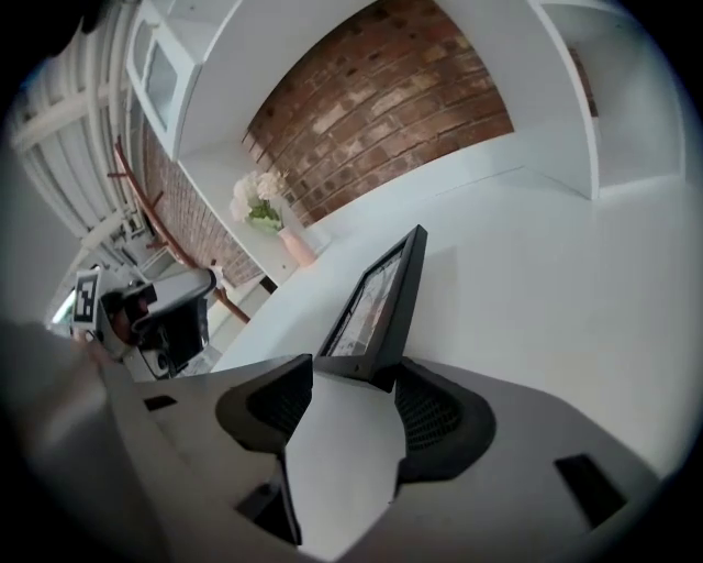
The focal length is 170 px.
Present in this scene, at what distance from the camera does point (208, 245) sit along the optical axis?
135.0 centimetres

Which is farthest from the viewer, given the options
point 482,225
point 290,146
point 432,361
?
point 290,146

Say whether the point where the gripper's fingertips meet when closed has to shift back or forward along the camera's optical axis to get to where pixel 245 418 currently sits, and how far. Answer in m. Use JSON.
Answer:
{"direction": "back", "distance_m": 0.072}

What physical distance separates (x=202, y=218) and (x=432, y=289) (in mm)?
1673

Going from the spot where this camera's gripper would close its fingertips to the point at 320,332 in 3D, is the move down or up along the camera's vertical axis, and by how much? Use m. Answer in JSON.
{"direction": "down", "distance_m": 0.028}

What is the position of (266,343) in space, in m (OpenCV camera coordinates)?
(-0.169, 0.130, 0.294)

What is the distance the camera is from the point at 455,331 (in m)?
0.13

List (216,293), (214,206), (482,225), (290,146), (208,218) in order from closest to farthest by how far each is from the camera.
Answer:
(482,225)
(214,206)
(290,146)
(216,293)
(208,218)

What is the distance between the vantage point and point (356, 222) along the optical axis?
52.3 cm

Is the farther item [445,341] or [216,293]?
[216,293]

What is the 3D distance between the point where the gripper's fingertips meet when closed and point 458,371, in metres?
0.09

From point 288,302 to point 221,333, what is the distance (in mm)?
797

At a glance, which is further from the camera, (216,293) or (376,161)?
(216,293)

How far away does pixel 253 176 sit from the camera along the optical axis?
34.1cm

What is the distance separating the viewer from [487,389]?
0.10 meters

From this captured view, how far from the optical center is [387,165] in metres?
0.44

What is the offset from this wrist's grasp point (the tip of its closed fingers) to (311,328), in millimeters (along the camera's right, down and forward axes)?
(-58, 28, 148)

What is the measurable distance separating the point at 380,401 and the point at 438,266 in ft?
0.55

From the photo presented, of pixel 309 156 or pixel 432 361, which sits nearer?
pixel 432 361

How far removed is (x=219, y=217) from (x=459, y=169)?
0.65 metres

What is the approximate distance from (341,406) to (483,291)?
177 millimetres

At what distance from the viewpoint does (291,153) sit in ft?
1.66

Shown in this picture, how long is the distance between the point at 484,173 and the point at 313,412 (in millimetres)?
542

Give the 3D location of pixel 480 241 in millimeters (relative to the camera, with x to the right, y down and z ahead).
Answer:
(168, -47, 184)

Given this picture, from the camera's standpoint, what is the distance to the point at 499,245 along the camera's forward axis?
16.1 cm

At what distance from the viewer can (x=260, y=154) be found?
1.766 ft

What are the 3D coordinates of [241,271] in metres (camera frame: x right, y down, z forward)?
(-1.035, -0.061, 1.380)
